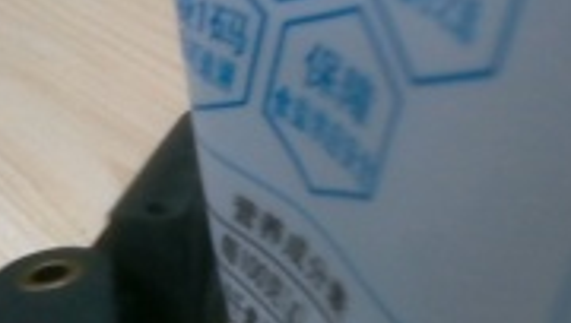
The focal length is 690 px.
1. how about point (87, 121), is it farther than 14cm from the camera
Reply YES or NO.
YES
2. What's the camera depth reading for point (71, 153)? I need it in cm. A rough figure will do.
approx. 23cm
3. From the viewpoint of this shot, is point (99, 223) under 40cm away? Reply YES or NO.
YES
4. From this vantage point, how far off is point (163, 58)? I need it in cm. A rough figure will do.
approx. 28cm
